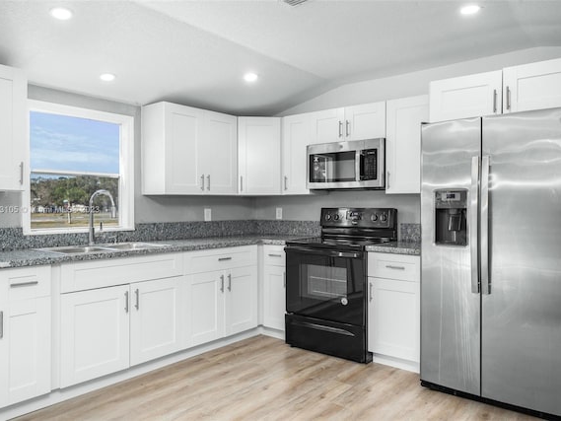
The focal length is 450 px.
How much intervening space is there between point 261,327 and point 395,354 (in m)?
1.38

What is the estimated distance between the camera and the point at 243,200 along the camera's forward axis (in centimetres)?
494

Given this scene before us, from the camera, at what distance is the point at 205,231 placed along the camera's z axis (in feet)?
14.8

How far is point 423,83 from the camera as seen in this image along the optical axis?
12.3ft

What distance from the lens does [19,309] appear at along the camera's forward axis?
8.46 ft

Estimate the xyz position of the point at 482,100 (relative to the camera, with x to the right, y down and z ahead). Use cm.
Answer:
(129, -70, 282)

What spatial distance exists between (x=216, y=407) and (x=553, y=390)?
1959 mm

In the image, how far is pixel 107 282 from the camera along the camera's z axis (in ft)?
9.90

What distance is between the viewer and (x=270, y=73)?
3.78 meters

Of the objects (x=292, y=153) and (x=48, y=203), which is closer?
(x=48, y=203)

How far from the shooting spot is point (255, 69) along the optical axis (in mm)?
3667

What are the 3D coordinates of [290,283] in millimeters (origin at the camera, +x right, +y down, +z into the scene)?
(86, 632, 3874)

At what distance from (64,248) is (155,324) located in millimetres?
864

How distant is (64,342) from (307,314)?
1.83m

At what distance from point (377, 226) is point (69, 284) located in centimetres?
246

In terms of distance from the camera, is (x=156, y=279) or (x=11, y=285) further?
(x=156, y=279)

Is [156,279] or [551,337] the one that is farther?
[156,279]

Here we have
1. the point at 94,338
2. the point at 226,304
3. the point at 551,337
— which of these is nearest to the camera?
the point at 551,337

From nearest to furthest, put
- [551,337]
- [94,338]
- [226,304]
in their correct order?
1. [551,337]
2. [94,338]
3. [226,304]

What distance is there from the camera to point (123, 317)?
3115mm

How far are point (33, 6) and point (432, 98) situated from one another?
247 cm

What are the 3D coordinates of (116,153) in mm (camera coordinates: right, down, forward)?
(-1415, -495, 3897)

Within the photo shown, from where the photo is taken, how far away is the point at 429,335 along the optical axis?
296 cm
